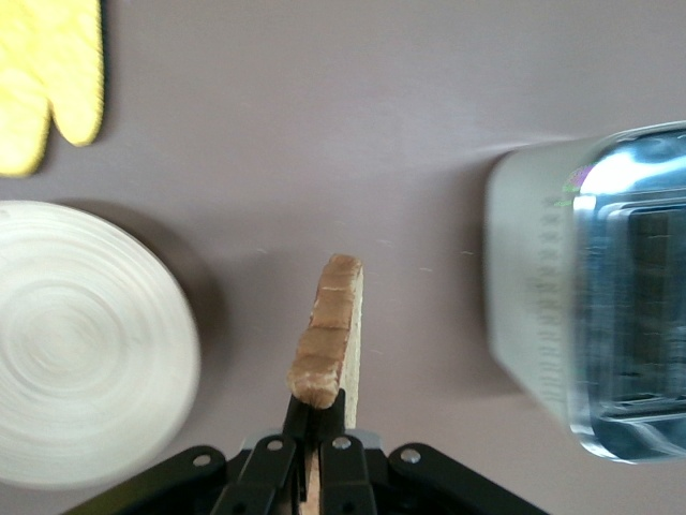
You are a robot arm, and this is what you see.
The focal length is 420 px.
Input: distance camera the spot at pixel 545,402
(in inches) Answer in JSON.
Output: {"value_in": 13.9}
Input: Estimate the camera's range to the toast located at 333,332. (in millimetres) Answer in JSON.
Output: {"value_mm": 177}
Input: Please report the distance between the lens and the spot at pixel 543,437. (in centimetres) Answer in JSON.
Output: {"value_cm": 50.6}
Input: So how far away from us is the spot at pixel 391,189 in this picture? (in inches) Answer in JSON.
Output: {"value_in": 17.4}
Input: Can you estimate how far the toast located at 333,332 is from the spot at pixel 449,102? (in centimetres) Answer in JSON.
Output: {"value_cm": 33.6}
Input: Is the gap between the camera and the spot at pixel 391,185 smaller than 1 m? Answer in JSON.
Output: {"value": true}
